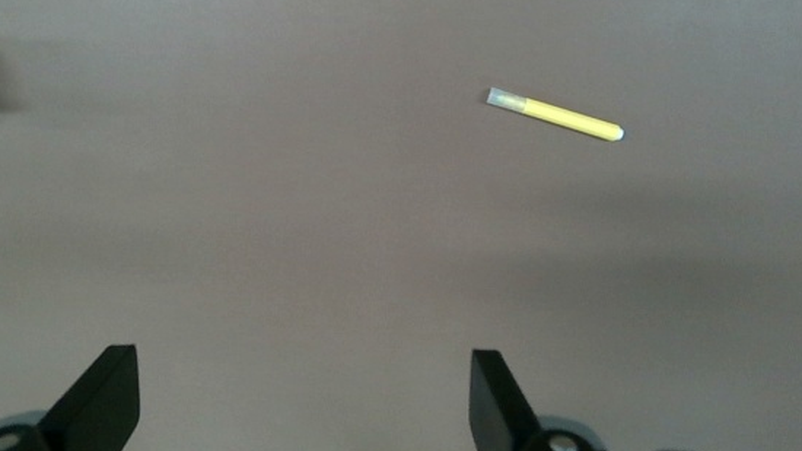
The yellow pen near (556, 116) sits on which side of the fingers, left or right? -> I'd say right.
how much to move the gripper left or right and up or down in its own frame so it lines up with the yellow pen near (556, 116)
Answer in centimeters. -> Move the gripper 21.5 centimeters right and 5.3 centimeters up.
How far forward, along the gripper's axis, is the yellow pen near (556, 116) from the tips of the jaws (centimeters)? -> About 38.5 centimeters.
